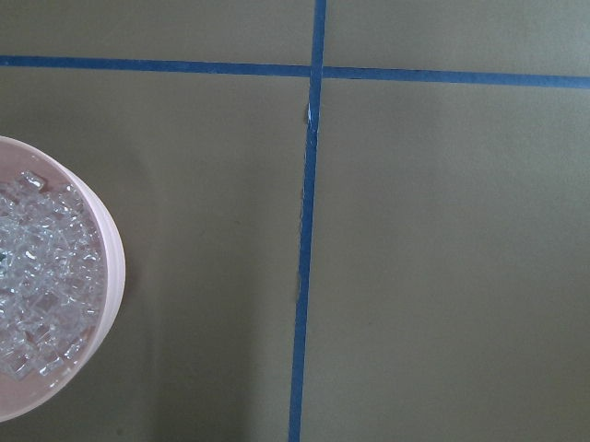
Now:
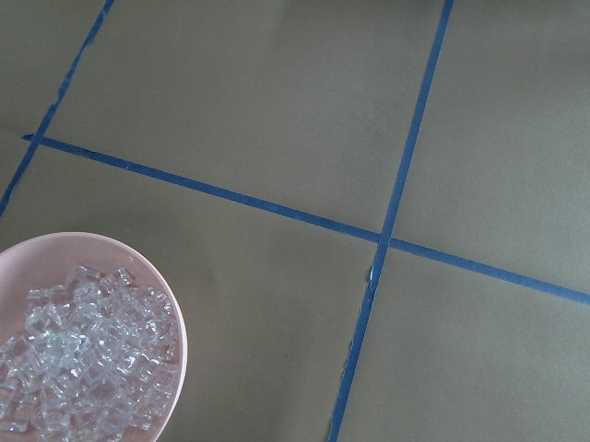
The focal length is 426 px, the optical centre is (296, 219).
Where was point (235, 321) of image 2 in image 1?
[174, 201]
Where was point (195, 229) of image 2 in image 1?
[103, 113]
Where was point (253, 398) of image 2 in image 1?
[213, 272]
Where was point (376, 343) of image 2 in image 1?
[329, 185]
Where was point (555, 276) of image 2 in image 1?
[512, 64]
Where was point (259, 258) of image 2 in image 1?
[182, 127]
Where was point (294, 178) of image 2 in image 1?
[198, 25]
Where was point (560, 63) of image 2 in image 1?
out of view
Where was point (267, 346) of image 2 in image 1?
[215, 217]
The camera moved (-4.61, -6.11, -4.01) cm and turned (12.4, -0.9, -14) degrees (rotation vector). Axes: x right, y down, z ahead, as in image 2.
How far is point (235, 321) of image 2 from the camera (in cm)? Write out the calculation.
In image 1: (174, 201)
Lens distortion: small
Without the rotation = (174, 201) rotated by (-12.4, 0.9, 14) degrees = (177, 264)
Parallax in x = 177 − 235 = -58 px
Pixels from centre = 177 − 296 = -119 px
Depth = (focal length × move right − pixels from centre × move ahead) / parallax = (426 × (-4.61) − (-119) × (-4.01)) / (-58) = (-1963.86 − 477.19) / (-58) = -2441.05 / (-58) = 42.1 cm
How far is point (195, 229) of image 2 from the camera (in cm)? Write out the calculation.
In image 1: (103, 113)
Lens distortion: small
Without the rotation = (103, 113) rotated by (-12.4, 0.9, 14) degrees = (137, 166)
Parallax in y = 166 − 229 = -63 px
Pixels from centre = 166 − 219 = -53 px
Depth = (focal length × move down − pixels from centre × move ahead) / parallax = (426 × (-6.11) − (-53) × (-4.01)) / (-63) = (-2602.86 − 212.53) / (-63) = -2815.39 / (-63) = 44.7 cm
